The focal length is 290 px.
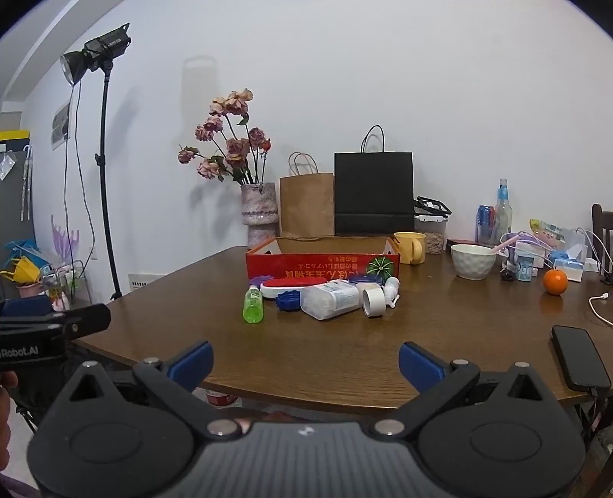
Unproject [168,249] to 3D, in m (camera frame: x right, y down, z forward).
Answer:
(-0.685, -0.130, 1.287)

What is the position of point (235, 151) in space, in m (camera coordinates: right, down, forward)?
(-0.231, -0.399, 0.834)

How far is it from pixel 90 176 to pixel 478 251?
2.017 meters

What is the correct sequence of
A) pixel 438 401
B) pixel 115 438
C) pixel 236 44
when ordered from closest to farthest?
pixel 115 438 → pixel 438 401 → pixel 236 44

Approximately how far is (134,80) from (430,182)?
5.193 feet

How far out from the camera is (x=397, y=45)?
29.67 inches

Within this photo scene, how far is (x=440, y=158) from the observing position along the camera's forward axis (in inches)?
33.63

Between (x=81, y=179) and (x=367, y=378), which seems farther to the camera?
(x=81, y=179)

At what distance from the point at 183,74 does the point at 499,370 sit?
152.7 cm

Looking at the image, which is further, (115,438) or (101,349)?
(101,349)

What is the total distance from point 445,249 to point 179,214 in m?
1.134

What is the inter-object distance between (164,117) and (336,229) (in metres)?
1.009

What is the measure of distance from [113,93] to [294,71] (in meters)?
1.158

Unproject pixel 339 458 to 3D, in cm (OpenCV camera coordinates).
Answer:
(0.6, 3.4, 4.5)

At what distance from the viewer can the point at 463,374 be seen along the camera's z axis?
0.076 meters

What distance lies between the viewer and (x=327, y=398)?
0.272 meters

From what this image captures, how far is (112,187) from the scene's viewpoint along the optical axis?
4.256 ft

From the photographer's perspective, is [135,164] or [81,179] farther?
[81,179]

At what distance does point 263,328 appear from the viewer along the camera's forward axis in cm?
42.8

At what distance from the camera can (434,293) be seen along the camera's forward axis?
532 millimetres

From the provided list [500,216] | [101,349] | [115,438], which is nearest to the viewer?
[115,438]

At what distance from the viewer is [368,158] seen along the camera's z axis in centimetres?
83.2

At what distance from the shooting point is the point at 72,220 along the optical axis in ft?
4.881
